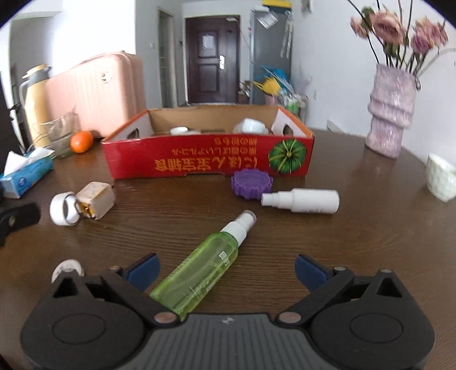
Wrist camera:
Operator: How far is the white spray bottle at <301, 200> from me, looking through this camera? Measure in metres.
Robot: ~0.239 m.
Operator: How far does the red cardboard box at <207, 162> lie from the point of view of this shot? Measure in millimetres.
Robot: ~306 mm.
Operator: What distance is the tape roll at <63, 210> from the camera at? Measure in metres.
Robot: ~0.207 m.
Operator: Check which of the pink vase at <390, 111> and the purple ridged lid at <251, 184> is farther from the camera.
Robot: The pink vase.
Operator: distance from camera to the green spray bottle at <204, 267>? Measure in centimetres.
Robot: ~13.1 cm.
